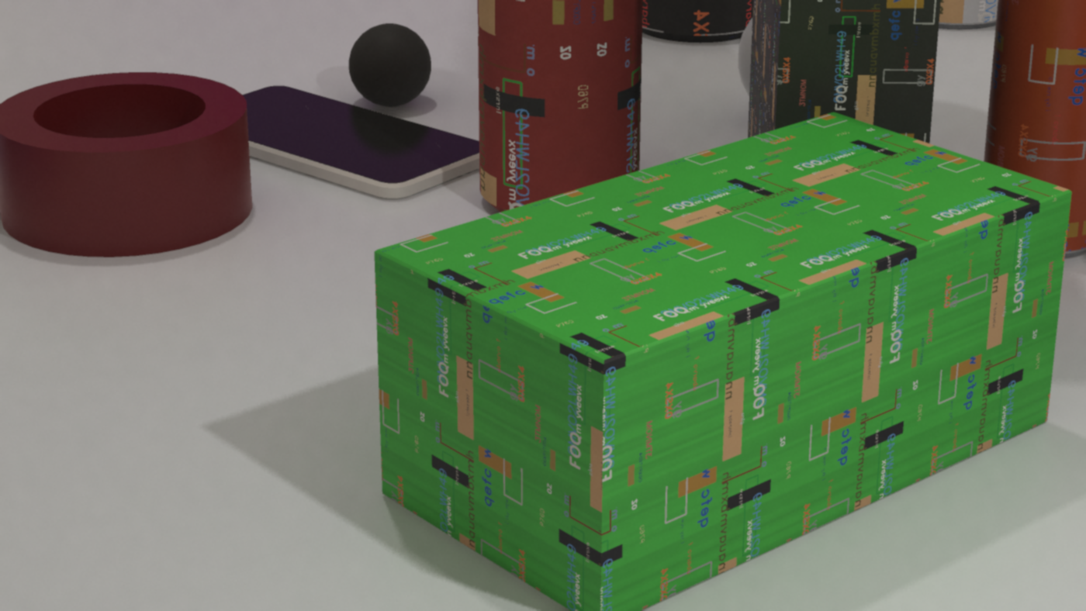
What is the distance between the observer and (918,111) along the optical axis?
0.838 m

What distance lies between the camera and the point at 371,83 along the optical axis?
1.091m

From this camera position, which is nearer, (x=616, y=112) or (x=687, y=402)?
(x=687, y=402)

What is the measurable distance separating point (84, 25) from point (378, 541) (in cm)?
63.5

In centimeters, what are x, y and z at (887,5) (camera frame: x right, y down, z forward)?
(13.2, -11.5, 82.1)

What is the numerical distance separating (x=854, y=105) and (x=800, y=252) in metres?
0.163

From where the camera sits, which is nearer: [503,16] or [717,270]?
[717,270]

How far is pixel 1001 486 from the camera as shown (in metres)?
0.736

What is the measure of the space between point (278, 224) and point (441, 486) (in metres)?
0.291

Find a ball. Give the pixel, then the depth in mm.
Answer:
(389,64), 1086 mm

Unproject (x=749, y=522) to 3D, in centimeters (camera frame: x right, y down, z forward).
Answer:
(6.6, 6.9, 68.3)

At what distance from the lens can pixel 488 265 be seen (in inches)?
26.81

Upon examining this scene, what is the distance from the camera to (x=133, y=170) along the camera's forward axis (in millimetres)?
911

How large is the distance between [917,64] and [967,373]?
14.9 cm

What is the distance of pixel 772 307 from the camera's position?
2.156 ft

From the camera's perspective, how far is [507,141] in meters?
0.946

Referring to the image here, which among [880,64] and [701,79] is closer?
[880,64]

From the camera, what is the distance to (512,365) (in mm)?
651
